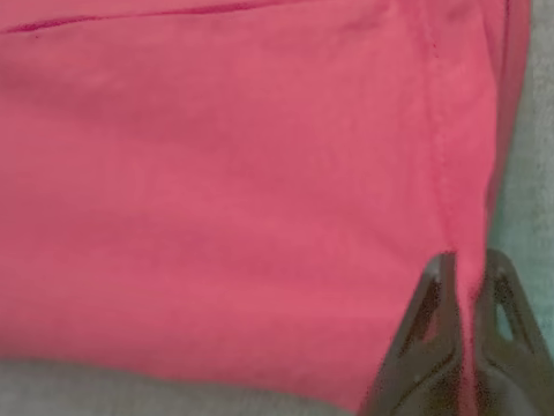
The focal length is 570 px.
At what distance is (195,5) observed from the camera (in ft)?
0.518

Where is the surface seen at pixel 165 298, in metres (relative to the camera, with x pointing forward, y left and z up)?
(0.119, 0.020, -0.017)

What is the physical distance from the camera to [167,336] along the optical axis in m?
0.115

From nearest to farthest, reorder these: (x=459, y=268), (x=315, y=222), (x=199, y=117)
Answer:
(x=459, y=268)
(x=315, y=222)
(x=199, y=117)

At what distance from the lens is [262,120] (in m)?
0.132

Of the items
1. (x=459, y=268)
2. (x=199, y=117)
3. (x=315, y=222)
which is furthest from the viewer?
(x=199, y=117)

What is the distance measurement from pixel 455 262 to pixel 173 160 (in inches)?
2.67

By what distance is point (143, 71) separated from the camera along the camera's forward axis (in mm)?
147

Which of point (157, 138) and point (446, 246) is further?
point (157, 138)

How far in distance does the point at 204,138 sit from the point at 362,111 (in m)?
0.035

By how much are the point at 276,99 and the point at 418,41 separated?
34 mm

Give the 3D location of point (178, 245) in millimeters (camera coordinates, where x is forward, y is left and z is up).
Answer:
(124, 19, -8)

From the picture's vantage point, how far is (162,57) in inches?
5.84

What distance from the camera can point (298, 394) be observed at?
0.344 feet

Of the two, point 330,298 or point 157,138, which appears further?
point 157,138

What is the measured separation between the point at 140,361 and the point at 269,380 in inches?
0.99

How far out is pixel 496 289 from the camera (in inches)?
3.36

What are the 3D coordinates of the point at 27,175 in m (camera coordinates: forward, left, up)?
(0.145, 0.052, 0.007)

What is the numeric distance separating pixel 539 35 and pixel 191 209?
8.6cm

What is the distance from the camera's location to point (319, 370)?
0.333ft

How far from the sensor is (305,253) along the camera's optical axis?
4.45 inches
